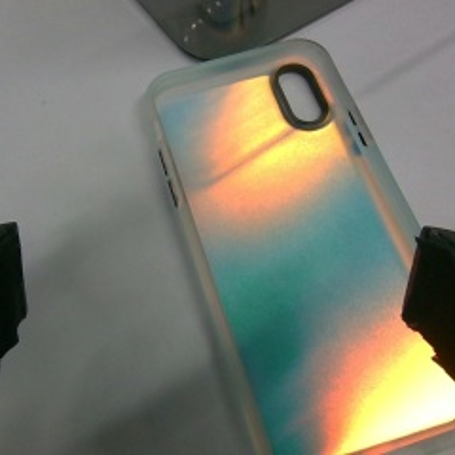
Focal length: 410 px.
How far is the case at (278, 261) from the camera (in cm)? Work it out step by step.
Actual size ≈ 8.0 cm
Opposite edges: (201, 286), (414, 219)
Size in pixels = √((414 - 201)² + (286 - 219)²) = 223 px
Distance = focal length · actual size / size in pixels = 410 · 8.0 / 223 = 14.7 cm
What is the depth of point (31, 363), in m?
0.13
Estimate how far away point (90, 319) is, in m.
0.14
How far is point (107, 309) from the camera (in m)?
0.14
